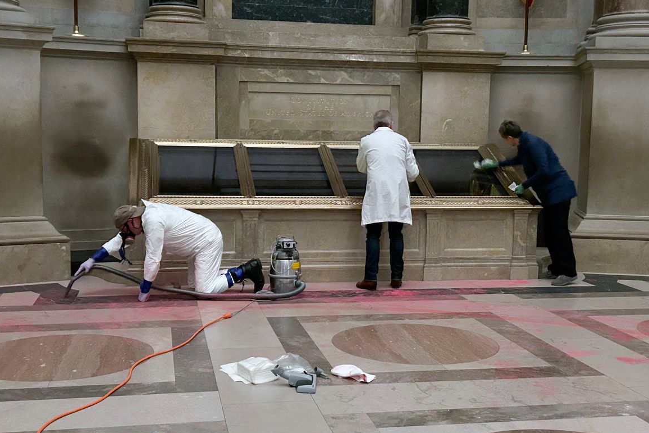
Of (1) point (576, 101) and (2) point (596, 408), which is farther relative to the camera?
(1) point (576, 101)

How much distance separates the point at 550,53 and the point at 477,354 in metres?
6.53

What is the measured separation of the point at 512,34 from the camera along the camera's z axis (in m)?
10.9

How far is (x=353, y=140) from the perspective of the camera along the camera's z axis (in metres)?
10.2

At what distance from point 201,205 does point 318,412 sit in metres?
3.91

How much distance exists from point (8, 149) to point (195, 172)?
201cm

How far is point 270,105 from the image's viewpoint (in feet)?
32.8

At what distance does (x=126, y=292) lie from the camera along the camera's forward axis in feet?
25.1

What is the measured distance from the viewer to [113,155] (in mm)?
9759

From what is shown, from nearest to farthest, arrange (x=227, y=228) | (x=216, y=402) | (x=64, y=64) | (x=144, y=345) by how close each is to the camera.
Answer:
(x=216, y=402) → (x=144, y=345) → (x=227, y=228) → (x=64, y=64)

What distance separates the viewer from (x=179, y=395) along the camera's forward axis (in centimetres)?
455

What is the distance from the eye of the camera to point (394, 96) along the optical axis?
10.3 metres

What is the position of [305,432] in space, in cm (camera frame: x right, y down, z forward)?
(-10, 113, 401)

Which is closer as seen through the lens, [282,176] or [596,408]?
[596,408]

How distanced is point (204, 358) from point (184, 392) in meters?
0.71

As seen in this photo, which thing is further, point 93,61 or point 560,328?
point 93,61

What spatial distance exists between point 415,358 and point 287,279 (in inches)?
89.6

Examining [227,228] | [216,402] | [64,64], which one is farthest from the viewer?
[64,64]

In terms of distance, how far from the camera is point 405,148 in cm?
807

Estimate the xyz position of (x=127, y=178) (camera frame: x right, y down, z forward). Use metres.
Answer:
(-2.54, -0.48, 9.85)

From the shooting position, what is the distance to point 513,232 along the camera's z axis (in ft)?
28.1

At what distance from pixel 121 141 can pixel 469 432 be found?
6.96m

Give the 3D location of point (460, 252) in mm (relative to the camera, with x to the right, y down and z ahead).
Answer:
(1512, 399, 8484)
